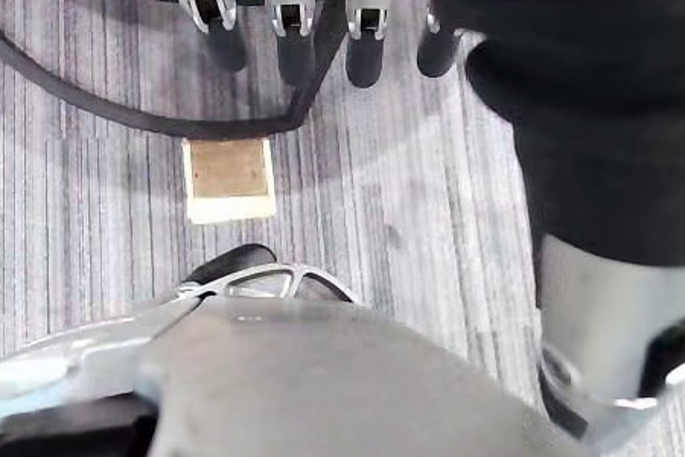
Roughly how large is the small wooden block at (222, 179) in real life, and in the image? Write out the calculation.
Real span ≈ 10.1 cm
Endpoints: (187, 182), (271, 176)
Apparent span = √((271 - 187)² + (182 - 176)²) = 84 px
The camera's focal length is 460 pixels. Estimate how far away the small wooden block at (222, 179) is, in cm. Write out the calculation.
Distance from the camera = focal length · real span / apparent span = 460 · 10.1 / 84 = 55.3 cm
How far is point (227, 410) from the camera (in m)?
0.084
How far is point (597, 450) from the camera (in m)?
0.086
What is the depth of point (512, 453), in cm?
7.0
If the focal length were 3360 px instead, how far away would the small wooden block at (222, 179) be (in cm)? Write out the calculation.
Distance from the camera = focal length · real span / apparent span = 3360 · 10.1 / 84 = 404.0 cm
